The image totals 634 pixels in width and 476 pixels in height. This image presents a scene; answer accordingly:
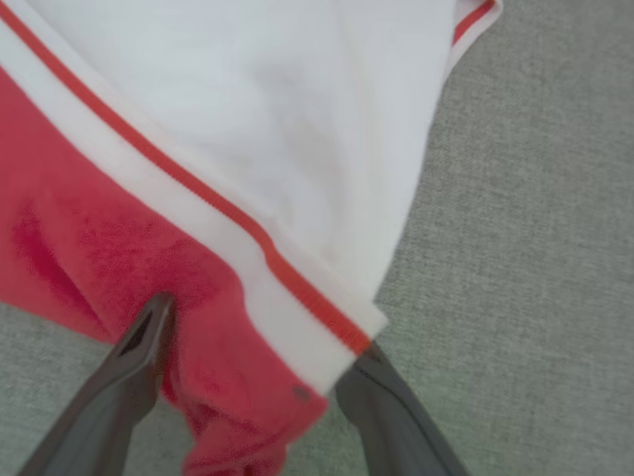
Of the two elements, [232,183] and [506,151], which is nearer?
[232,183]

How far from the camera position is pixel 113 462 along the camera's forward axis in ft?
0.202

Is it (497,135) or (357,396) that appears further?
(497,135)

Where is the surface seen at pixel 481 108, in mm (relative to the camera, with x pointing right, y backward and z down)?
(52, -135, -42)

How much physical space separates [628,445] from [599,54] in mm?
133

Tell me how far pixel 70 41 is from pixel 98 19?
0.011m

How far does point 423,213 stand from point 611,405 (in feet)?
0.267

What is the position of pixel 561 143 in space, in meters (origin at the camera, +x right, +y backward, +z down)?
(0.080, -0.140, -0.031)

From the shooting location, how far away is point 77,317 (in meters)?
0.089

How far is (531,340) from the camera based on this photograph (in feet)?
0.402

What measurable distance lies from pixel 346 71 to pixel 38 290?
102mm

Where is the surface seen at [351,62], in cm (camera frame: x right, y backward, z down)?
(0.9, -11.3, -5.0)

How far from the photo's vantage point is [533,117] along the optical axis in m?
0.140

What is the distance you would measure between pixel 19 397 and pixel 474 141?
0.152m

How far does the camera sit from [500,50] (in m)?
0.143

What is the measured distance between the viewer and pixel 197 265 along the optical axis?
0.296ft

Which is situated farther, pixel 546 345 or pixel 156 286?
pixel 546 345

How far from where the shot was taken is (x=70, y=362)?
90mm

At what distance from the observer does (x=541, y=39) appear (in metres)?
0.149

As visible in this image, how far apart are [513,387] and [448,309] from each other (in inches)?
1.16

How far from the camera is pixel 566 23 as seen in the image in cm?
15.5
